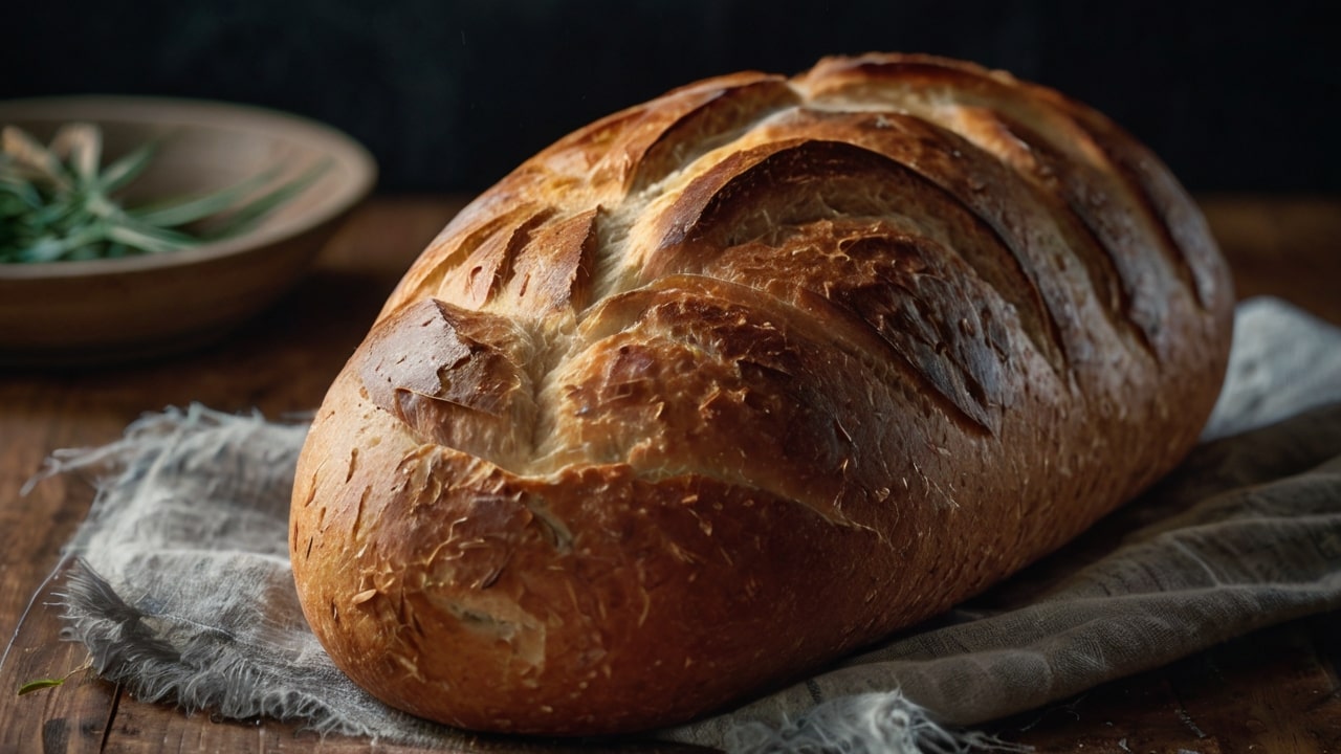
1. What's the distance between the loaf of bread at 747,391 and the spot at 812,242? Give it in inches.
approximately 2.4 inches
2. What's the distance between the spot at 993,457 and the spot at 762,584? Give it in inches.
approximately 3.5 inches
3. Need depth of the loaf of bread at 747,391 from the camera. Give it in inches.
approximately 21.2 inches
